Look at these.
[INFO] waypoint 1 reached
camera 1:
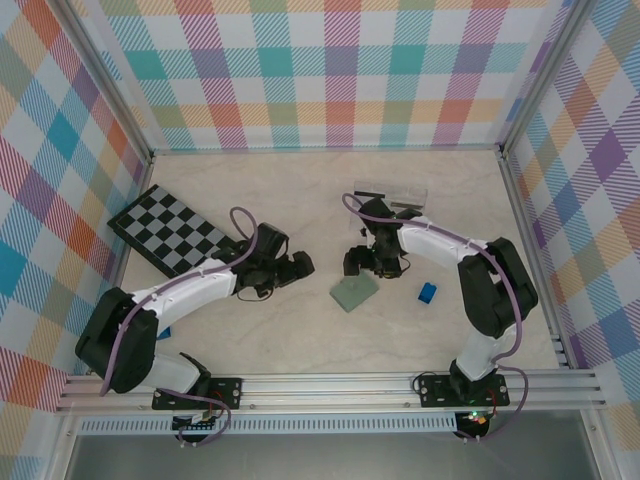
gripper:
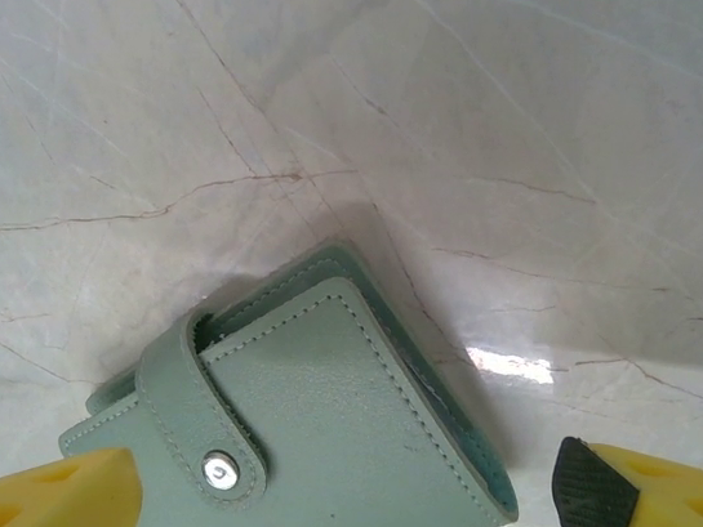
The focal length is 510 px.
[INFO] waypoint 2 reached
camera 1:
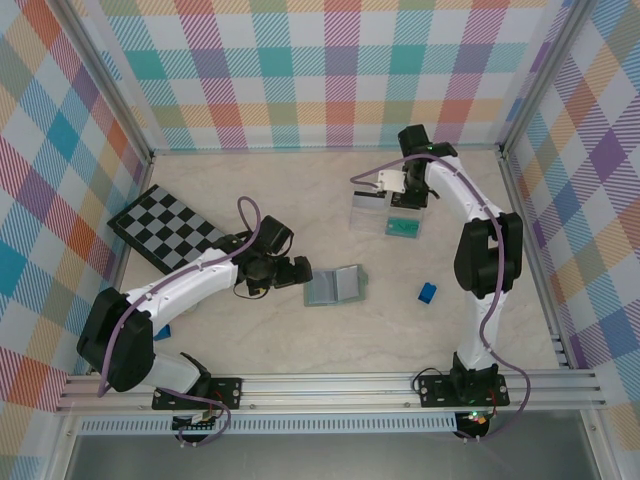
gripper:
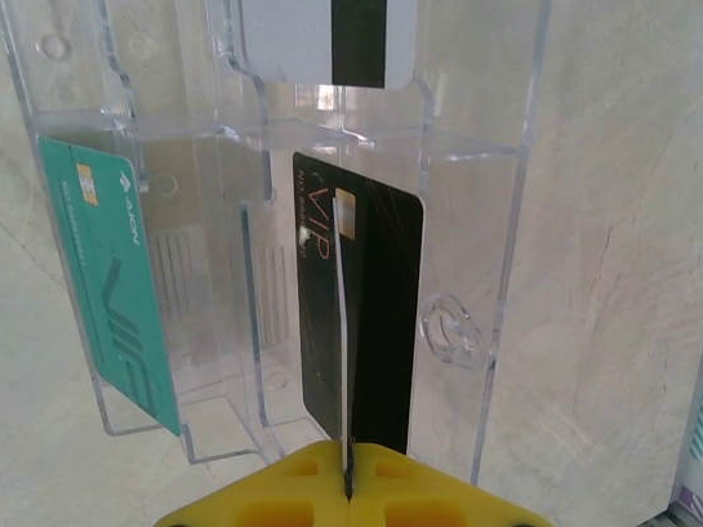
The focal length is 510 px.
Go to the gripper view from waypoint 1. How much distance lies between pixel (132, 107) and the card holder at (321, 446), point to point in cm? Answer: Somewhere around 9.0 centimeters.
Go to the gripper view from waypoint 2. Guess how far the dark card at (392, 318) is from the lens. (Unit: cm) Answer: Estimated at 10.9 centimeters.
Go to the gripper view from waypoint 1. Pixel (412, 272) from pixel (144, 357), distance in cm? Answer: It comes to 6.9 centimeters.
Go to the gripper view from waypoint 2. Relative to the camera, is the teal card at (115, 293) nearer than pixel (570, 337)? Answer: Yes.
